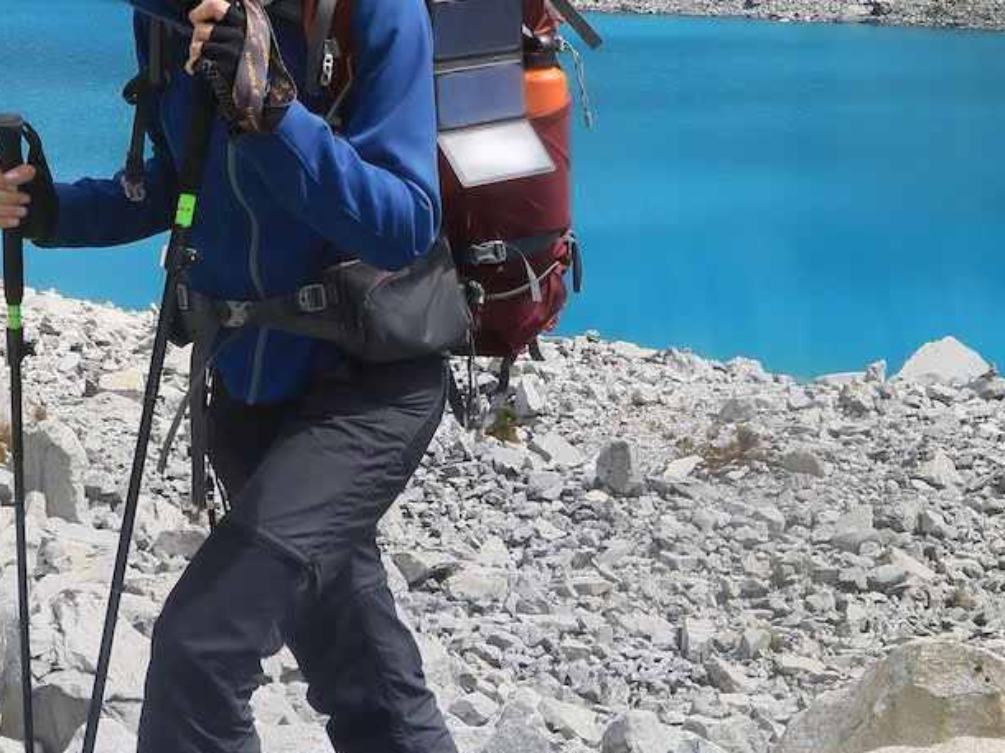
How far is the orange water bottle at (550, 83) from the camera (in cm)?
346.7
